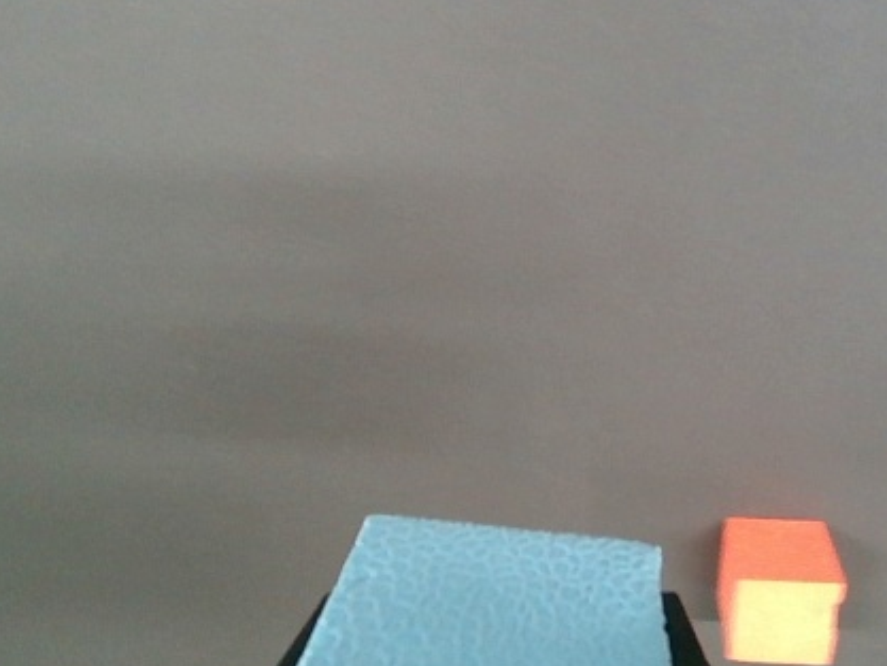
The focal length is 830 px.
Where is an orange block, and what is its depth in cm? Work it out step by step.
Position in the image: (781, 579)
Opposite edges: (779, 661), (784, 519)
Apparent span = sqrt((784 - 779)**2 + (661 - 519)**2) = 142 px
True span ~ 8.5 cm
Distance from the camera = focal length * true span / apparent span = 830 * 8.5 / 142 = 49.7 cm
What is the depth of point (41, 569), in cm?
59.9
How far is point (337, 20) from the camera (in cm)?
42.4
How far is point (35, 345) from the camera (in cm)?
52.1
